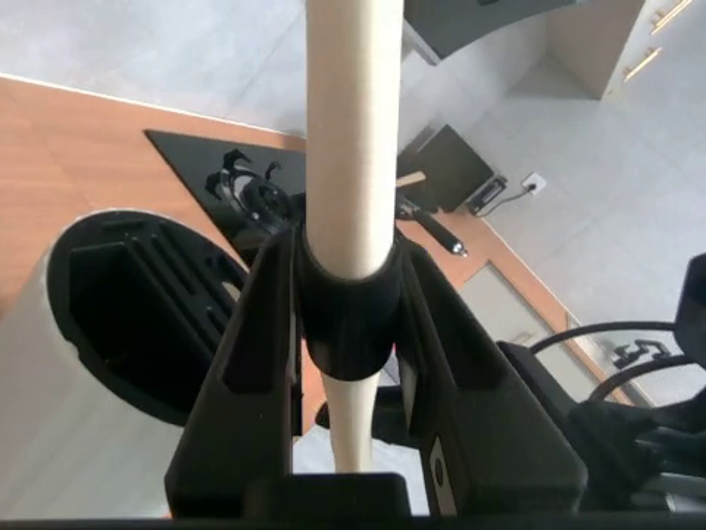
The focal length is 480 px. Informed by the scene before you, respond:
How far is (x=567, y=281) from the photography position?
177.3 centimetres

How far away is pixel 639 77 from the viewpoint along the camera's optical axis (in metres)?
1.621

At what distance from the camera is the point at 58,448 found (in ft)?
0.677

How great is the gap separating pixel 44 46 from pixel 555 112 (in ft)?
5.290

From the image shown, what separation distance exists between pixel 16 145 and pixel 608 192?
1.721 metres

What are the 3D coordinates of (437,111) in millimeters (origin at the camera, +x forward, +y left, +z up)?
(1572, -265, 494)

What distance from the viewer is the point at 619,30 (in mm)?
1214

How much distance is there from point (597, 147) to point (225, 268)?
67.09 inches

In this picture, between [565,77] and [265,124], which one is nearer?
[265,124]

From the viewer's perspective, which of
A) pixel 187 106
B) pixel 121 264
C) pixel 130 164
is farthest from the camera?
pixel 187 106

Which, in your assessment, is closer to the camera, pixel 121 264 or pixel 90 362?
pixel 90 362

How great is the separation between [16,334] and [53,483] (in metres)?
0.073

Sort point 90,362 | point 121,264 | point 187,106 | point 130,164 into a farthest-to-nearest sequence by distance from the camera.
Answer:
point 187,106 > point 130,164 > point 121,264 > point 90,362

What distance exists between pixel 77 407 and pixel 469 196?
158.3 cm

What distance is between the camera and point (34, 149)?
53.5 centimetres

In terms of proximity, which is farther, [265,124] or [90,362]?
[265,124]

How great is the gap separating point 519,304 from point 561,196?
46.0cm

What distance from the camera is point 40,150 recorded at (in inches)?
21.20

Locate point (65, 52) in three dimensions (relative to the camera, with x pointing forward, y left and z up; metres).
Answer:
(0.602, 0.382, 0.283)

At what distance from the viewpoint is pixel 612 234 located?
1.707m

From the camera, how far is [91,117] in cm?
64.3

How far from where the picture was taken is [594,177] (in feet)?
5.621

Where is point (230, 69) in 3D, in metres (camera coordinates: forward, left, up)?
(0.812, 0.213, 0.337)
